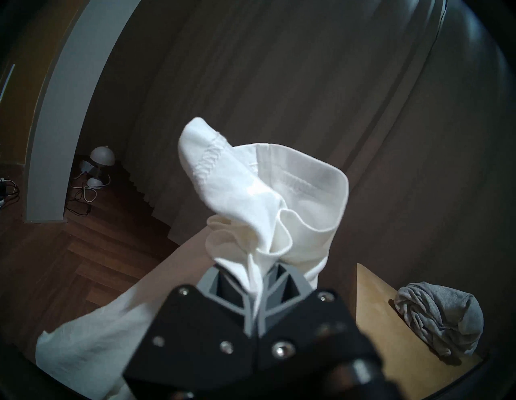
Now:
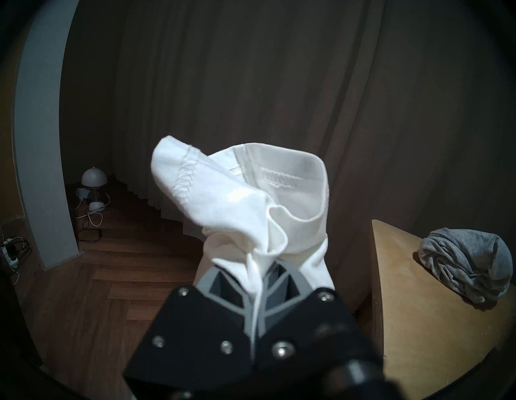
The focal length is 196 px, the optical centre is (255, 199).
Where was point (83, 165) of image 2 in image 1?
[97, 142]
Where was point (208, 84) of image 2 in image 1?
[238, 109]
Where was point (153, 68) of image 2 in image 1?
[194, 78]
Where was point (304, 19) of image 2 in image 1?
[340, 78]
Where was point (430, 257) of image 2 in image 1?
[404, 304]
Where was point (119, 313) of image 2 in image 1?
[80, 291]
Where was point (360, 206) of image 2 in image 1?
[346, 259]
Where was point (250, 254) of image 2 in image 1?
moved
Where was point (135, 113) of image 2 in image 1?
[164, 112]
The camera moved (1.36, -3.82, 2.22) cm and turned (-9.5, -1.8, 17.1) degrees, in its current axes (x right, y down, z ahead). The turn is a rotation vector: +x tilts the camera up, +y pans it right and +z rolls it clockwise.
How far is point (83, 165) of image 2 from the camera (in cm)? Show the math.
Match in image 1: (97, 142)
Lens distortion: too large to triangulate
Depth by eye ≈ 150.5 cm
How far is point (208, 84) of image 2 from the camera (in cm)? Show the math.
Match in image 1: (238, 109)
Lens distortion: small
With the camera's turn undone = (238, 109) rotated by (9.5, 1.8, -17.1) degrees = (210, 76)
Disparity in y = 76 − 84 = -8 px, too small to triangulate
Depth by eye ≈ 98.6 cm
